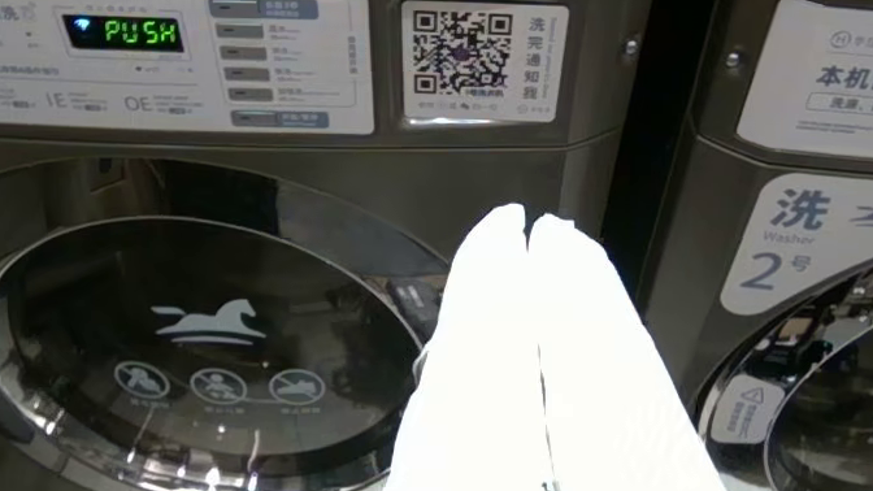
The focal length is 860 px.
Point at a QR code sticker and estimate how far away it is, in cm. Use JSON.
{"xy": [463, 38], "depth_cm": 52.1}
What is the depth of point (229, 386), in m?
0.819
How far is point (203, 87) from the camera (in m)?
0.541
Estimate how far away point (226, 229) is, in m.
0.660
